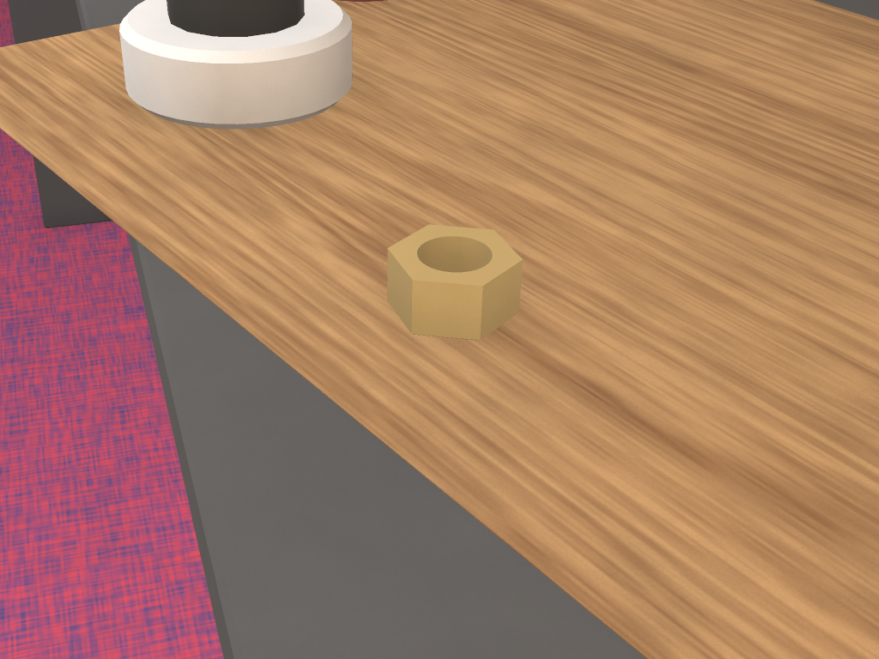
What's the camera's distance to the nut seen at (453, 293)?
39.1 cm.
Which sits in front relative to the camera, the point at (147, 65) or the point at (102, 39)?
The point at (147, 65).
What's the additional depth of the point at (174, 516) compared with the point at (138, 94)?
84.8 cm.
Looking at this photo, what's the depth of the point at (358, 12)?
67.8 cm.
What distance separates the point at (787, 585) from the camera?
30.7 cm.
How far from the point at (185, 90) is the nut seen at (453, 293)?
19.8 cm.
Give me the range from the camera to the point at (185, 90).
52.7 cm.
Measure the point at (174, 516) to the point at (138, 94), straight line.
91.9 cm.
